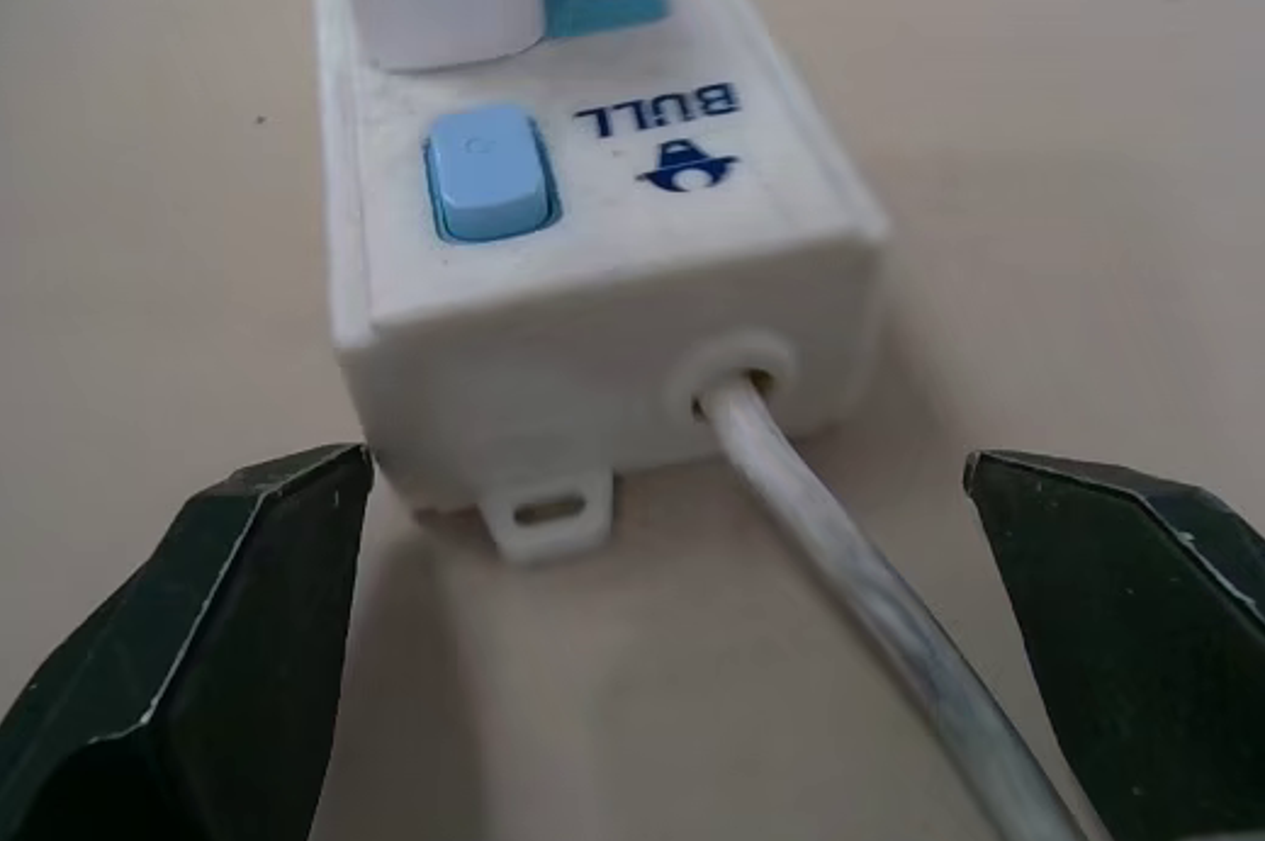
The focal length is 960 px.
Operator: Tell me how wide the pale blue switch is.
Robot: 1.3 centimetres.
